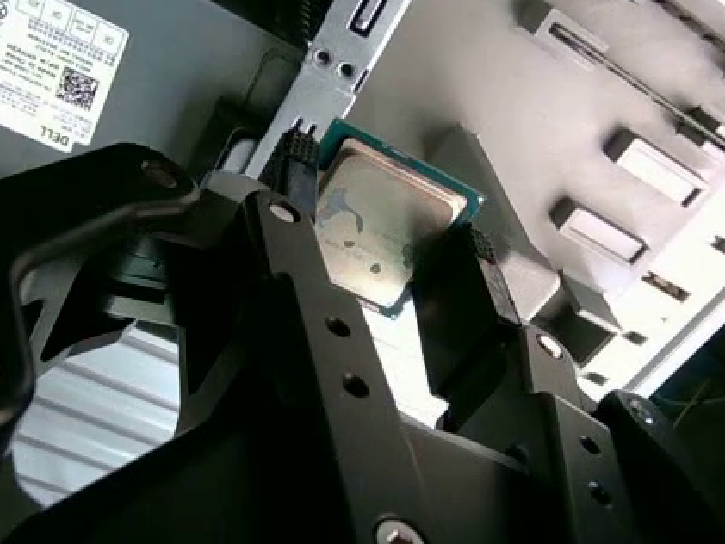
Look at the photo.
the point at [455, 467] → the point at [43, 43] length (metres) ... 0.165
straight-line distance the point at [483, 482] to the point at [365, 247] (metres) ... 0.073
the point at [658, 379] to the point at [455, 467] depth separation (metres) ... 0.388
the point at [713, 152] distance from viewpoint (metres) ... 0.356
farther from viewpoint the point at [365, 247] vs the point at [464, 90] ... point at [464, 90]
